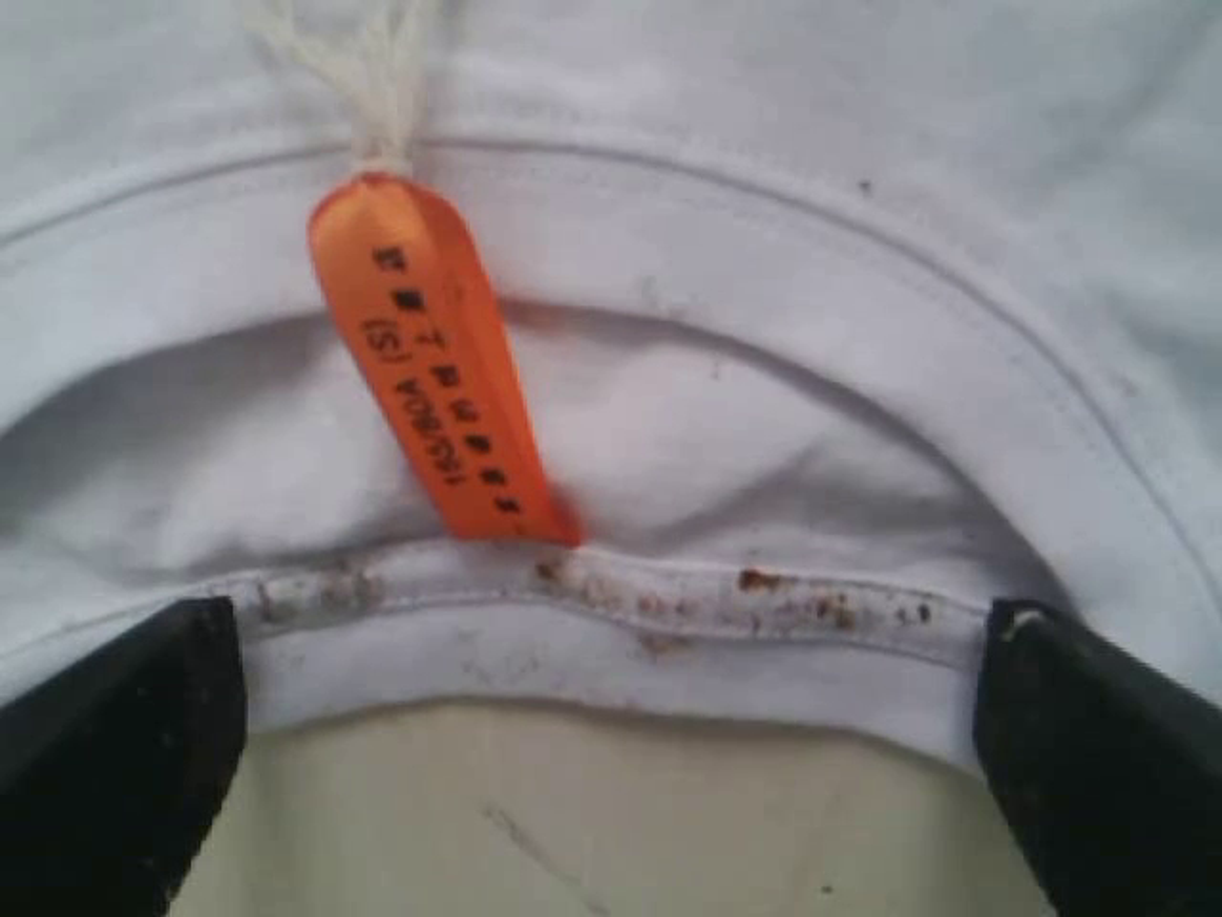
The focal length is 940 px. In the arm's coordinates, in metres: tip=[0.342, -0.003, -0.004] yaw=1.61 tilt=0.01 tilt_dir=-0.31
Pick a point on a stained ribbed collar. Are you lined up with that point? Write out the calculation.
Stained ribbed collar: pixel (631, 612)
Spot straight below the gripper: (620, 620)
Error right in the picture ≈ 0.002 m
Error up in the picture ≈ 0.002 m
Picture right, in the arm's axes = (cos(yaw), sin(yaw)) = (cos(1.61), sin(1.61)) = (-0.039, 0.999)
Picture up, in the arm's axes = (-sin(yaw), cos(yaw)) = (-0.999, -0.039)
Move = error right × picture right + error up × picture up = 0.002 × (-0.039, 0.999) + 0.002 × (-0.999, -0.039) = (-0.002, 0.002) m
Target = tip + move = (0.342, -0.003) + (-0.002, 0.002) = (0.340, -0.001) m
Length of the move = √((-0.002)² + 0.002²) = 0.003 m
Lined up (within 0.02 m)? 0.003 < 0.02, so yes
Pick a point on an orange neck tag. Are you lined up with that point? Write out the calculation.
Orange neck tag: pixel (430, 365)
Spot straight below the gripper: (620, 620)
Error right in the picture ≈ -0.021 m
Error up in the picture ≈ 0.040 m
Picture right, in the arm's axes = (cos(yaw), sin(yaw)) = (cos(1.61), sin(1.61)) = (-0.039, 0.999)
Picture up, in the arm's axes = (-sin(yaw), cos(yaw)) = (-0.999, -0.039)
Move = error right × picture right + error up × picture up = -0.021 × (-0.039, 0.999) + 0.040 × (-0.999, -0.039) = (-0.039, -0.023) m
Target = tip + move = (0.342, -0.003) + (-0.039, -0.023) = (0.303, -0.026) m
Length of the move = √((-0.039)² + (-0.023)²) = 0.045 m
Lined up (within 0.02 m)? 0.045 ≥ 0.02, so no
